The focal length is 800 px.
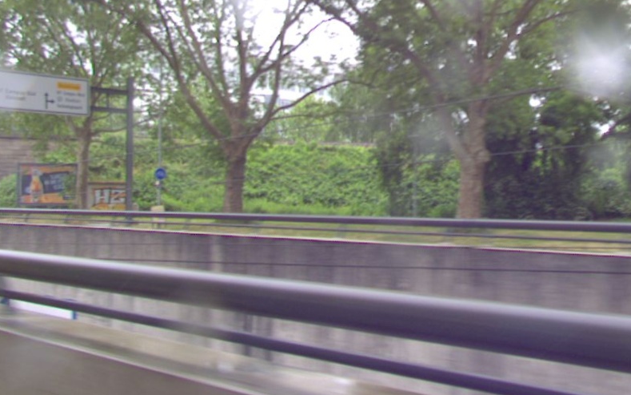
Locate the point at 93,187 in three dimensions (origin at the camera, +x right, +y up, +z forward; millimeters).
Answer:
(-15052, 670, 56787)

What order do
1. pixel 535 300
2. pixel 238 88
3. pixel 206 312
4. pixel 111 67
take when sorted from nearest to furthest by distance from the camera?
pixel 535 300, pixel 206 312, pixel 238 88, pixel 111 67

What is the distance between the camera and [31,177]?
5604cm

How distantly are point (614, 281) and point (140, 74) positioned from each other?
47.0 m

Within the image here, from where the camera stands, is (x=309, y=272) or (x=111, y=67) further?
(x=111, y=67)

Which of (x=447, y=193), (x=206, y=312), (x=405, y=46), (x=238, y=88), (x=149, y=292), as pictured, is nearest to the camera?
(x=206, y=312)

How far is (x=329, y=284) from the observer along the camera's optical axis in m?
14.0

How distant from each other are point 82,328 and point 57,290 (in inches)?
61.8

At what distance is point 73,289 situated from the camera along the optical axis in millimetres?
20867

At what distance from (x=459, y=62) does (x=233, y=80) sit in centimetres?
1795

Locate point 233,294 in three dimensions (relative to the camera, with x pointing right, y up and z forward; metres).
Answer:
(-1.58, -1.84, 16.02)

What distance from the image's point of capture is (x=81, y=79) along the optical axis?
52093 mm

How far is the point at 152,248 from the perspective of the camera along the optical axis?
1814 centimetres

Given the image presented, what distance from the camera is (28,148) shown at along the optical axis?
218 feet

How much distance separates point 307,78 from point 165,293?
28.3m

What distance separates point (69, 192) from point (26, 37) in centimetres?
968

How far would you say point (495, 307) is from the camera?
1137cm

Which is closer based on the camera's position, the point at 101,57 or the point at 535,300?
the point at 535,300

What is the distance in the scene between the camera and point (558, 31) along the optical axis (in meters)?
47.1

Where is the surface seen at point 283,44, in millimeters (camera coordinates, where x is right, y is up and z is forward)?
(-1385, 6781, 36643)

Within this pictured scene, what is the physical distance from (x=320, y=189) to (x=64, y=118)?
20.5 meters

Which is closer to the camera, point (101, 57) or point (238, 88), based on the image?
point (238, 88)

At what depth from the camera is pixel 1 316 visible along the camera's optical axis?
23.9 metres
